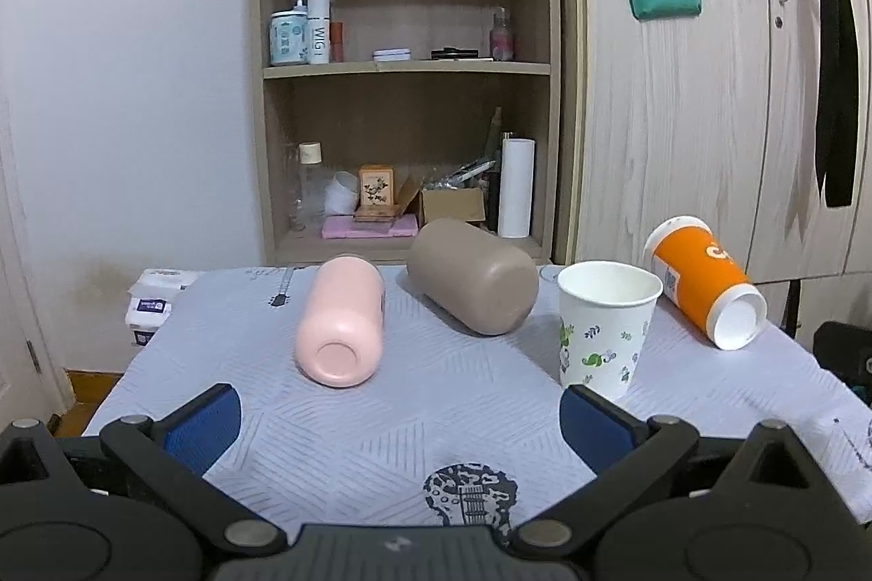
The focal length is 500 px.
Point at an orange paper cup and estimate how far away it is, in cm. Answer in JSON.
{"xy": [705, 281], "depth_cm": 38.4}
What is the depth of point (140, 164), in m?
1.140
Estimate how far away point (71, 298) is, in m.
1.271
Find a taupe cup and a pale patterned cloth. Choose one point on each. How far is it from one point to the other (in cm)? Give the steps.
Taupe cup: at (474, 276), depth ≈ 38.5 cm
Pale patterned cloth: at (389, 448), depth ≈ 28.5 cm
Gap in the image plane ≈ 12.2 cm
Depth gap = 38.5 − 28.5 = 10.0 cm
Distance = √(gap in the image plane² + depth gap²) = √(12.2² + 10.0²) = 15.8 cm
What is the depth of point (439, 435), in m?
0.297
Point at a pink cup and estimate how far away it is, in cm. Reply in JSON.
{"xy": [340, 328], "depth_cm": 32.4}
